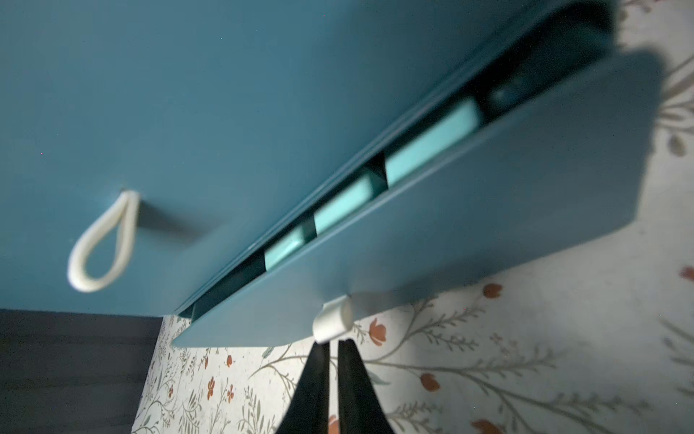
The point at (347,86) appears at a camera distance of 0.042 metres.
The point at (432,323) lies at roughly 0.110 metres from the camera.
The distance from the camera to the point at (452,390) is 0.097 metres.
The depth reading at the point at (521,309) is 0.089 metres.
